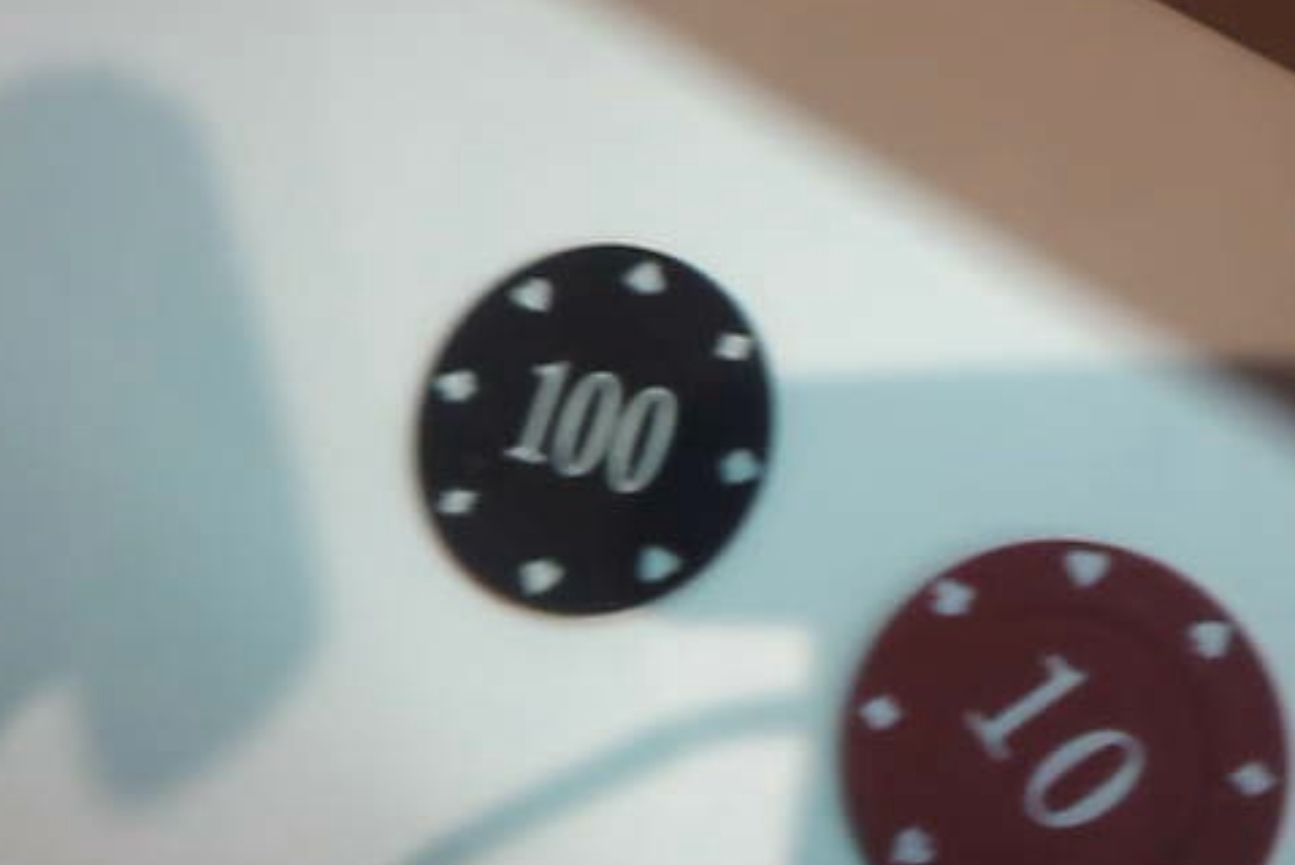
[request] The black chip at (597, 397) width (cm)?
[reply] 3.8
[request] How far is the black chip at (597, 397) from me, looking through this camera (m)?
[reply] 0.126
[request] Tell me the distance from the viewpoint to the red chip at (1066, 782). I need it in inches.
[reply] 4.3
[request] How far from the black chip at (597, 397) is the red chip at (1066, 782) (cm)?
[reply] 5.9
